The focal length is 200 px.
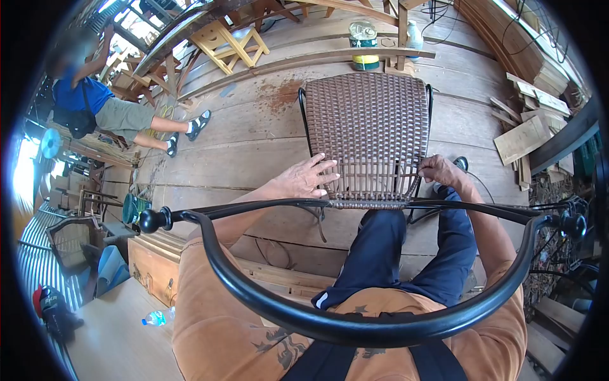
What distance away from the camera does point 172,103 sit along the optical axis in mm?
1613

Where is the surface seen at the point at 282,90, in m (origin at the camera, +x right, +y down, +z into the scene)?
(-0.188, -0.703, 1.148)

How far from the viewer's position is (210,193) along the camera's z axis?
3.886 feet

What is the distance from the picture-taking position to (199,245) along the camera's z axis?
0.26 meters

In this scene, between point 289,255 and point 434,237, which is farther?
point 289,255

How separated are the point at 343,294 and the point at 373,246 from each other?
14.3cm

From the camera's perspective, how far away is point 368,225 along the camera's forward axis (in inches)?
18.84

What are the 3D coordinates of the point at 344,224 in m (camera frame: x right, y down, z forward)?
(0.161, 0.130, 0.910)

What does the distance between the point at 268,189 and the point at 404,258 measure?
74.7 centimetres

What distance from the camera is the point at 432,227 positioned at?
2.678 feet

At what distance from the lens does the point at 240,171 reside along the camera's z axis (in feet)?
3.71

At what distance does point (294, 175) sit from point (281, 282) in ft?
1.66

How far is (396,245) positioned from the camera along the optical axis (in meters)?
0.46

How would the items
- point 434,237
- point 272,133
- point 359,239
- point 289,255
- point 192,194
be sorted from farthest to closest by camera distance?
point 192,194, point 272,133, point 289,255, point 434,237, point 359,239

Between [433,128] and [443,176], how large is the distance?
69.7cm

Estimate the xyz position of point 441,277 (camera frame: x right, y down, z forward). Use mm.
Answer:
(381, 236, 438)

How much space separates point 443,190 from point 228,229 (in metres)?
0.84

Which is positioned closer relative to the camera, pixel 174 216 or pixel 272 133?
pixel 174 216

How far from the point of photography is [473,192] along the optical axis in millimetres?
297

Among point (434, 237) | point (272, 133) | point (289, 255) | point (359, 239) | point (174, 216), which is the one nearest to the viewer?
point (174, 216)

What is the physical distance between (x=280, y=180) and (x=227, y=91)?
1.33 meters

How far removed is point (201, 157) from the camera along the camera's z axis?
1.26m

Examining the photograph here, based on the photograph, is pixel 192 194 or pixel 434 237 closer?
pixel 434 237
